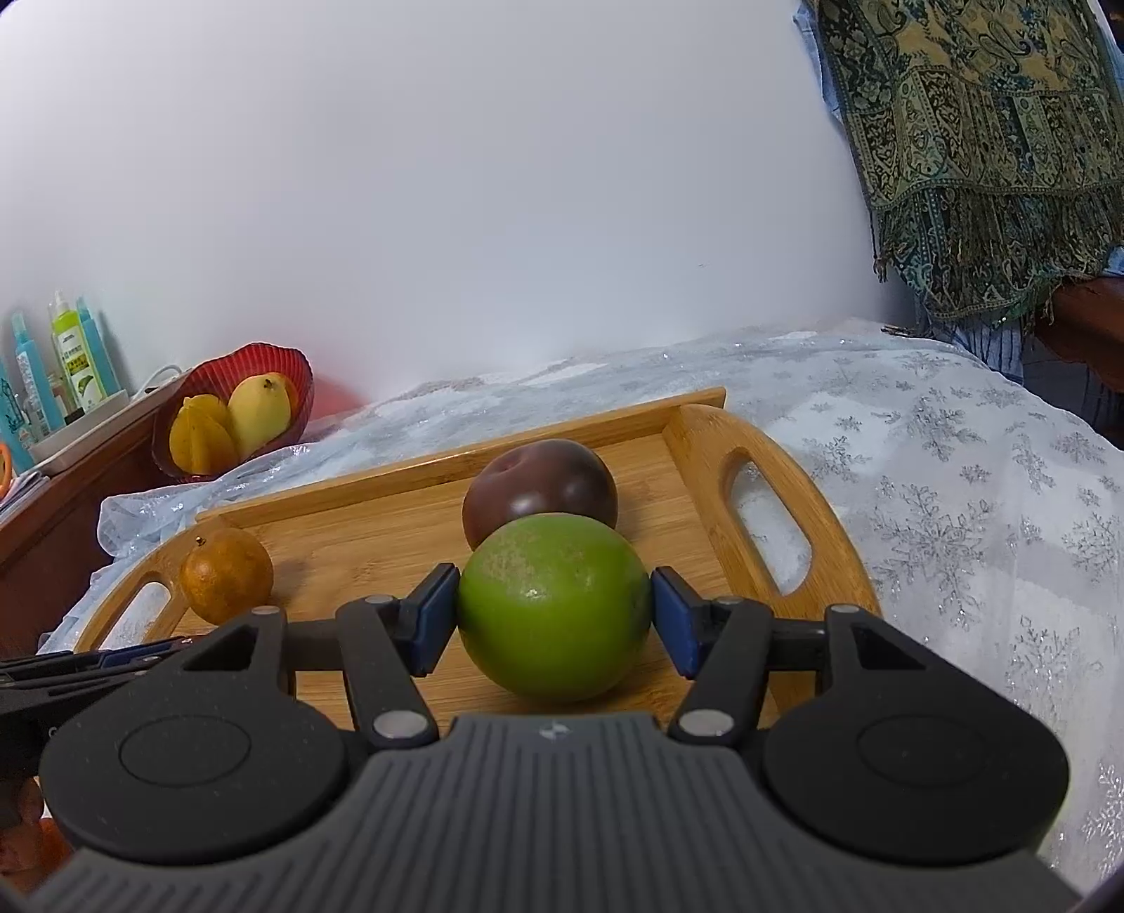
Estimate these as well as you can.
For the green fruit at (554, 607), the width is 4.8 cm.
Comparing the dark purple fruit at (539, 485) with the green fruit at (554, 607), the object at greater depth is the dark purple fruit.
